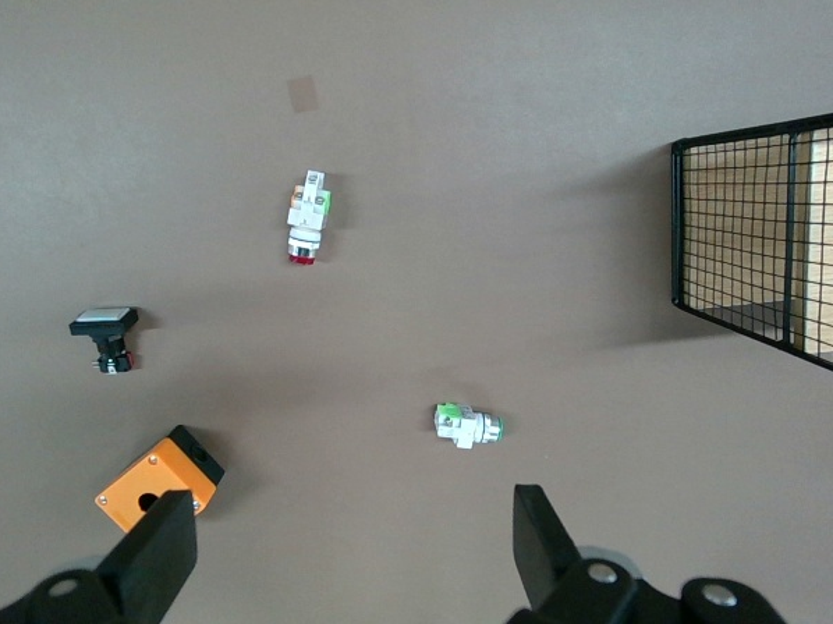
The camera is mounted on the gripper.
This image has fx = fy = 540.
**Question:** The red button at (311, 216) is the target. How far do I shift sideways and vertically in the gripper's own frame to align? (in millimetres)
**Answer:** 60 mm left, then 104 mm up.

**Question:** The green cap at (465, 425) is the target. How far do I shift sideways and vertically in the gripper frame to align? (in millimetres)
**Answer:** 81 mm right, then 92 mm down.

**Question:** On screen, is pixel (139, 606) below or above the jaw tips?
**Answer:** Below.

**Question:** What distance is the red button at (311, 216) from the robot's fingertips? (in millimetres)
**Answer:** 339 mm.

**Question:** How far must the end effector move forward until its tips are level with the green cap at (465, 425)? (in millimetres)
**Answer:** 344 mm.

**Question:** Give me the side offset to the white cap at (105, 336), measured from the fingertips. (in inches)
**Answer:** 10.1 in left.

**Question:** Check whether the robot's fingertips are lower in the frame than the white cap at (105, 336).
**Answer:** Yes.

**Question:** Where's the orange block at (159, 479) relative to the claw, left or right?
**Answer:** Left.

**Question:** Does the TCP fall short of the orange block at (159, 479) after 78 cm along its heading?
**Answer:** No.

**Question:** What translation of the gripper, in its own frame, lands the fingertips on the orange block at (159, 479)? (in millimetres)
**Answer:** 203 mm left, then 135 mm down, then 317 mm forward.

